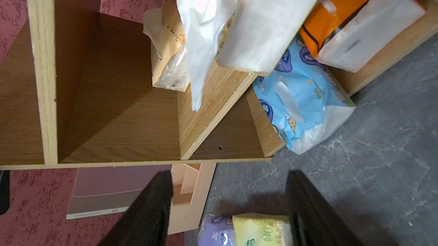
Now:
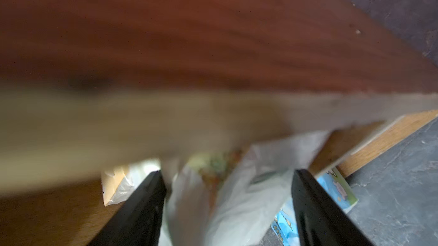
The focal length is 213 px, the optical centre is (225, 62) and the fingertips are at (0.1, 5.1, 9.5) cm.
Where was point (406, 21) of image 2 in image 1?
out of view
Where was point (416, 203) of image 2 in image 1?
[419, 108]
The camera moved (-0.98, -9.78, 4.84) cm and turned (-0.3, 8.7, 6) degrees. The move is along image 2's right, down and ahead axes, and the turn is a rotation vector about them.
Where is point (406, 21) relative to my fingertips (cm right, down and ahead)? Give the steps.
In image 1: out of view, so can't triangulate
Depth: about 21.3 cm
Right of the camera: about 18.2 cm
Down from the camera: about -3.8 cm
From the fingertips = (right, down, depth) - fingertips = (18.2, -3.8, 21.3) - (0.1, 5.1, 9.5) = (18.1, -8.9, 11.8) cm
Between the fingers? no
